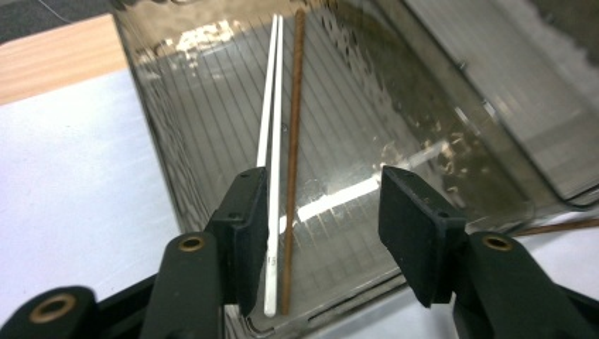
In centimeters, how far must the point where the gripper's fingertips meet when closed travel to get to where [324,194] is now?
10.8

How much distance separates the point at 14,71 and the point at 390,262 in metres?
0.37

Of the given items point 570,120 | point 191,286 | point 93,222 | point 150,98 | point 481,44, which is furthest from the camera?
point 481,44

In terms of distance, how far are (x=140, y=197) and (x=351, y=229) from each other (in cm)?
15.2

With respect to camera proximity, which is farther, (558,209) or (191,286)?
(558,209)

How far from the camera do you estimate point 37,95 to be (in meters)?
0.25

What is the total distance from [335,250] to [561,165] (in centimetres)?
18.6

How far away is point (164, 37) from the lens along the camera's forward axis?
27.3 centimetres

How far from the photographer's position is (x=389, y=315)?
0.635ft

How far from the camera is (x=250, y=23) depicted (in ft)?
0.92

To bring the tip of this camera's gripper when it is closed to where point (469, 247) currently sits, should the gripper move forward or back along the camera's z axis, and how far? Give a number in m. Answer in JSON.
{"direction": "back", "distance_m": 0.045}

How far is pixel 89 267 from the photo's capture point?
20.3 cm

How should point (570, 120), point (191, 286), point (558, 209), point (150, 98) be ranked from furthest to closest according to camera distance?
1. point (570, 120)
2. point (150, 98)
3. point (558, 209)
4. point (191, 286)

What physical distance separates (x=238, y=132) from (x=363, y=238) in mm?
123

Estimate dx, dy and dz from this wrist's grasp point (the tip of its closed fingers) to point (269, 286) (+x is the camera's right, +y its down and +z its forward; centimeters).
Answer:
(-2.8, 6.5, 7.8)

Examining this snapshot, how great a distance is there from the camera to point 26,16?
1.14 m

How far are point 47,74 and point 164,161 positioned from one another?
232 millimetres

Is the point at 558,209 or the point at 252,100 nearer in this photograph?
the point at 558,209

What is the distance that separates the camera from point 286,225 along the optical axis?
212 mm

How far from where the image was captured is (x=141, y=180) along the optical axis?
226 millimetres

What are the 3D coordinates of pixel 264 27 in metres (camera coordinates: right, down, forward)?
(-0.031, -0.130, 0.279)

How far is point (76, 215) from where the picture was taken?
0.710 ft

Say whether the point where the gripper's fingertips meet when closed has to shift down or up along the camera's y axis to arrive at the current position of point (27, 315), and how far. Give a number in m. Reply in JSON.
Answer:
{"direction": "down", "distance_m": 0.016}

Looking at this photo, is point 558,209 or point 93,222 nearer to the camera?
point 558,209

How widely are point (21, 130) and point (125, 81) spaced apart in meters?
0.09

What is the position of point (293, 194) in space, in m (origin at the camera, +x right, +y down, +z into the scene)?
(-0.004, 0.017, 0.220)

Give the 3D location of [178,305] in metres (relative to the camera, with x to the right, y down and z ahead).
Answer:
(-0.020, 0.023, 0.051)
